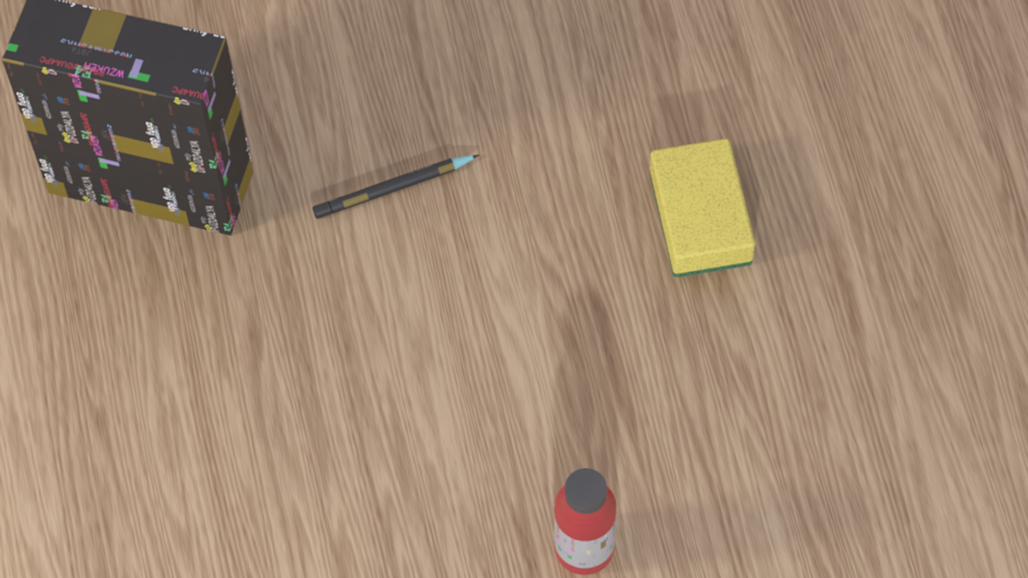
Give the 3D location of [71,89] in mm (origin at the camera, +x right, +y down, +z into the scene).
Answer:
(-326, -147, 2018)

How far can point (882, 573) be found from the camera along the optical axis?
2036 mm

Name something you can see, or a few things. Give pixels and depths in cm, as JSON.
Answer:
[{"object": "sponge", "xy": [701, 208], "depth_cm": 213.5}, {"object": "pen", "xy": [389, 186], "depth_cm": 217.6}]

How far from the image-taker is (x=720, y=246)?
212.0cm

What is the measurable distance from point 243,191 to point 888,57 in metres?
0.535

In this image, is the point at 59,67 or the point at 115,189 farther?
the point at 115,189

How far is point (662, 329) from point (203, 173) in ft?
1.226

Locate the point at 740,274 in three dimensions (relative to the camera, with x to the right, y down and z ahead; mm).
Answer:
(177, -12, 2148)

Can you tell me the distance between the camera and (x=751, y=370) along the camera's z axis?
2.111 meters

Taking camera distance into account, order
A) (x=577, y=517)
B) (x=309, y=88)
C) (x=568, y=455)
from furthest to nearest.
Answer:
(x=309, y=88) > (x=568, y=455) > (x=577, y=517)

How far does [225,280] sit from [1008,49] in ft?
2.175

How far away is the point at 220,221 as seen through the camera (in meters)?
2.151

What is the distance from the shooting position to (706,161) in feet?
7.067

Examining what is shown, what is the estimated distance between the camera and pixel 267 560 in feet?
6.716

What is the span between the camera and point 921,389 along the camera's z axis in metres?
2.102

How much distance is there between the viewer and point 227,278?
2153 mm

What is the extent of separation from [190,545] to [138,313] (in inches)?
7.89

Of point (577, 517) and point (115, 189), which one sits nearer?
point (577, 517)
